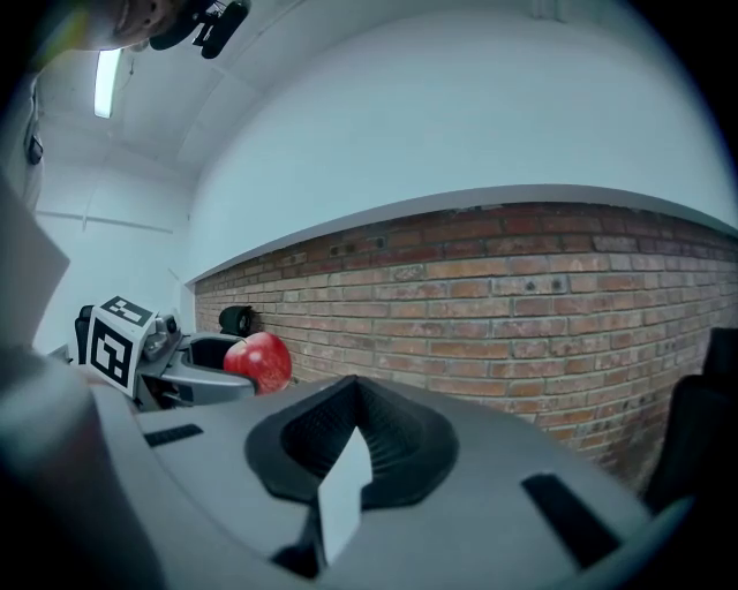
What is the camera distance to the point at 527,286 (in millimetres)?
371

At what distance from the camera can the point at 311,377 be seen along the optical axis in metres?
0.698

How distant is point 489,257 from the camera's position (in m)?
0.419

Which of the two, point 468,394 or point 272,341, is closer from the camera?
point 272,341

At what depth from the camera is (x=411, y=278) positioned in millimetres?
520

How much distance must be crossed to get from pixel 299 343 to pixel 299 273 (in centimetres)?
31.2

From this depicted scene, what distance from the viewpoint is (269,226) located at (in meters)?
0.616

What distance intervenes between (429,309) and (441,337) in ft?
0.287

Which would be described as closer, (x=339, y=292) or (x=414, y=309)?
(x=414, y=309)

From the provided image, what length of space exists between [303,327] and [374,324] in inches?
13.10

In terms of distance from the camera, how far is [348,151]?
0.452m

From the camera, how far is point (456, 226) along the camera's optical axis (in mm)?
458

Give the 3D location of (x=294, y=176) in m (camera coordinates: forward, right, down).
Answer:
(0.556, -0.275, -0.440)

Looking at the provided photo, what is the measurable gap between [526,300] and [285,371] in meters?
0.557

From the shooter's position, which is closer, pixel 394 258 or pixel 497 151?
pixel 497 151

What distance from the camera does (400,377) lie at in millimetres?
527

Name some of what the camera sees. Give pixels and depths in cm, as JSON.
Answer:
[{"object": "apple", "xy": [260, 360], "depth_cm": 16.3}]

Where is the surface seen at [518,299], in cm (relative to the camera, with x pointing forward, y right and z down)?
(38.2, 40.2, 1.4)
